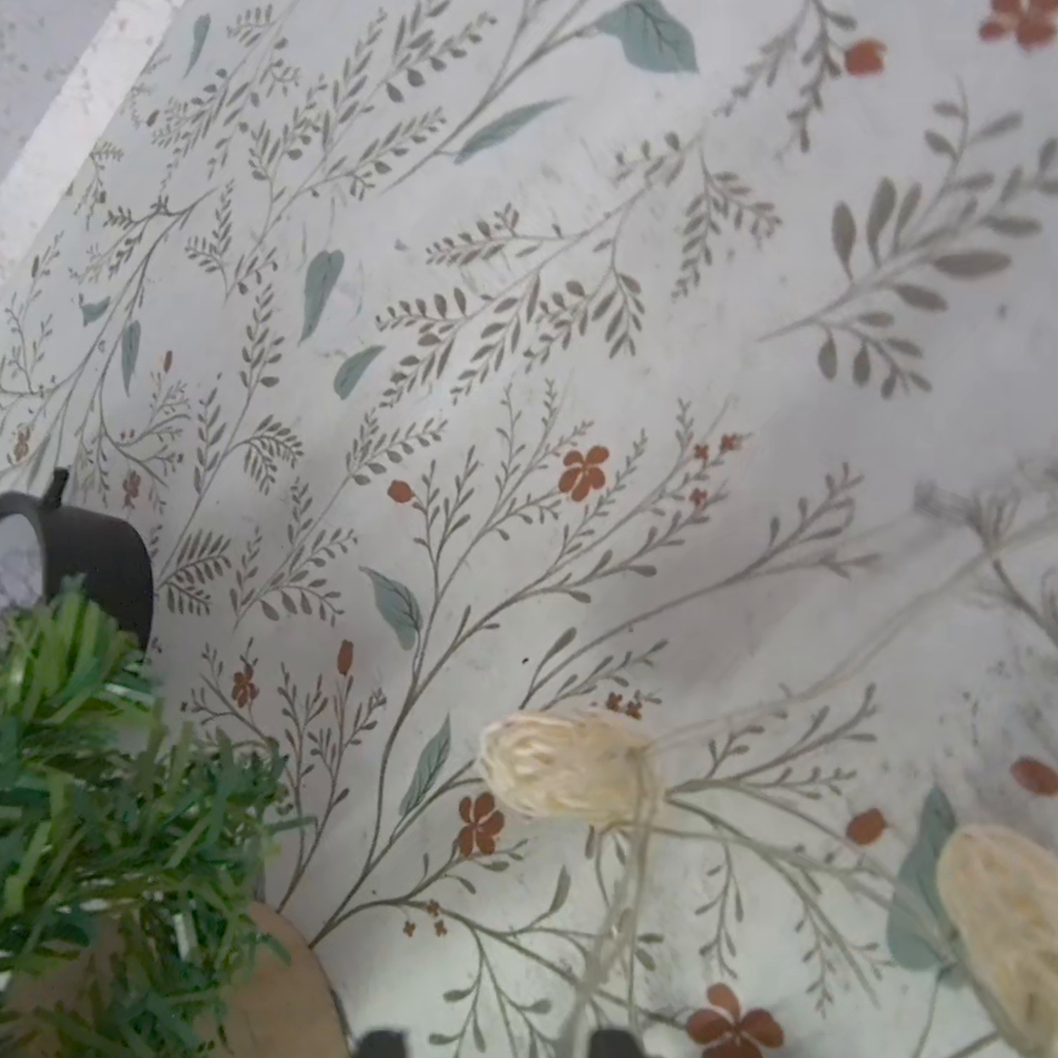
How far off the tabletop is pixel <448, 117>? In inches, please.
0.0
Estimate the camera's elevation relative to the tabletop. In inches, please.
7.1
